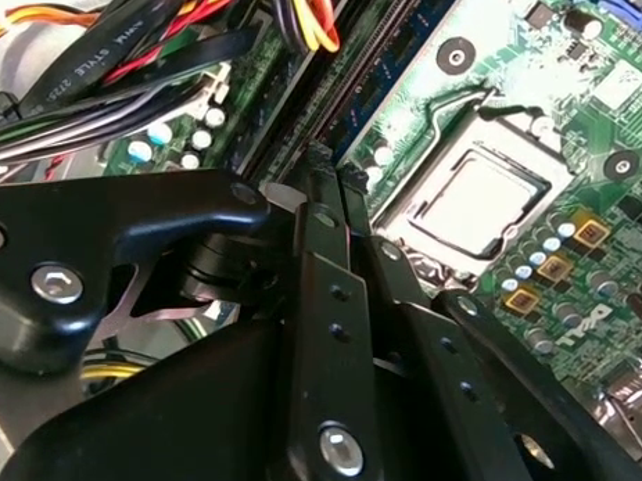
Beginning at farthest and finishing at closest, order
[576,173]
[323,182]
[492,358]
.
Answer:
1. [576,173]
2. [323,182]
3. [492,358]

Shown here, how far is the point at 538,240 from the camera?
0.207 metres

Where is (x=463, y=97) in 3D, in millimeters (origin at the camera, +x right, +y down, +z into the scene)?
(45, -45, 176)

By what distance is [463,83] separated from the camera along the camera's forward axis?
0.575 ft

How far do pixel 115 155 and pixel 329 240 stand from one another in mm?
101

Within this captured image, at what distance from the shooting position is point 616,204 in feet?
0.676

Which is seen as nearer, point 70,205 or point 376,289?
point 70,205

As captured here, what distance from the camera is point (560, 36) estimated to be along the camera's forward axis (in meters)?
0.169

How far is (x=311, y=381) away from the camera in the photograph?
73mm

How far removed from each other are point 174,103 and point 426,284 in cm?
12.6

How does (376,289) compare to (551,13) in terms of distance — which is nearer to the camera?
(376,289)

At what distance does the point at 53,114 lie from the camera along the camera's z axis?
0.112 m

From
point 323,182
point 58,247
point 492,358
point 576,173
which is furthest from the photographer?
point 576,173

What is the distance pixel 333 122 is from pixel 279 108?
1.12 inches

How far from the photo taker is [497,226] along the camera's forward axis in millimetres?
202

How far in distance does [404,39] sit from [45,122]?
0.341ft

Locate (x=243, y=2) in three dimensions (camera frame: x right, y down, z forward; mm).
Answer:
(-20, -62, 139)

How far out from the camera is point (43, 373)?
2.72 inches

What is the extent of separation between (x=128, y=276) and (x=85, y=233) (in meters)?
0.015

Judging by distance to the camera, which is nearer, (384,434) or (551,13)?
(384,434)

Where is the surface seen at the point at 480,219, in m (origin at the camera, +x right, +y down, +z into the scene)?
(0.056, -0.007, 0.199)

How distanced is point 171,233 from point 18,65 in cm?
12.4

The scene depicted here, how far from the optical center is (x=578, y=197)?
20.2 centimetres
